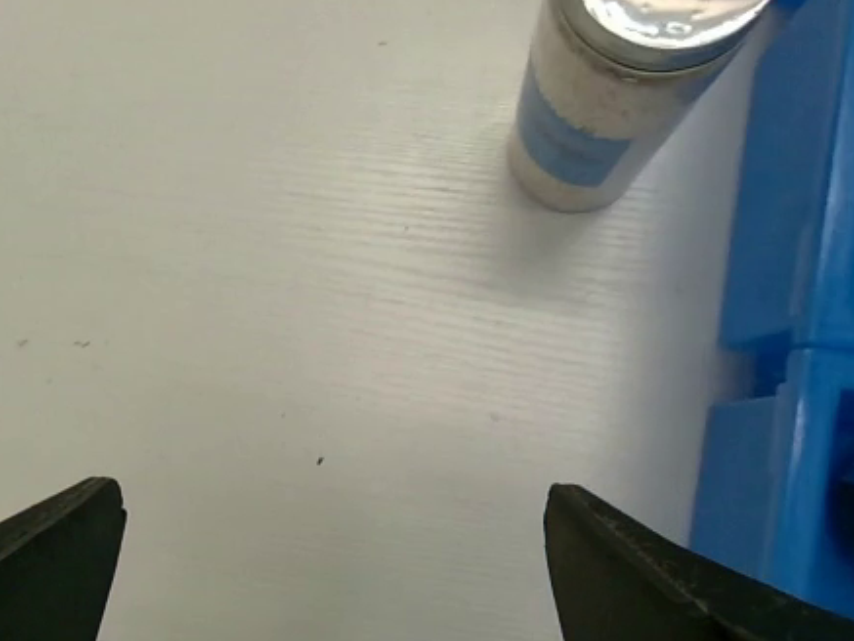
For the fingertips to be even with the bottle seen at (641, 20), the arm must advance 11.8cm.
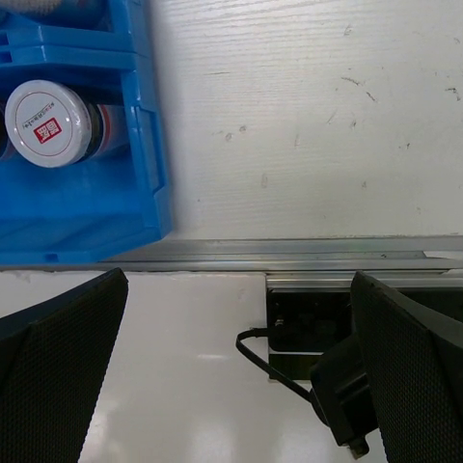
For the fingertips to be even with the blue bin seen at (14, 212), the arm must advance 19.1cm.
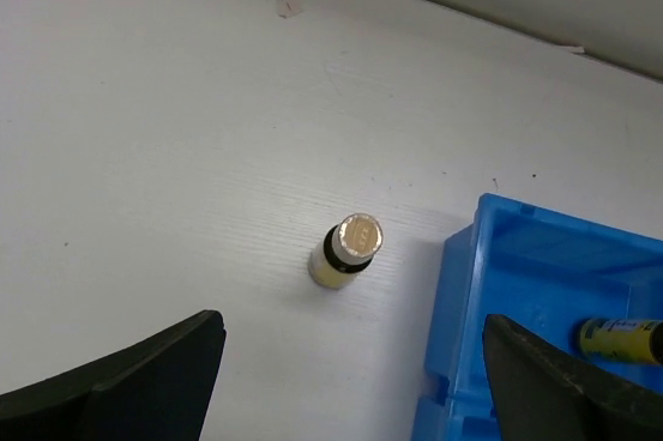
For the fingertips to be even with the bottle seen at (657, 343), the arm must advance 10.8cm.
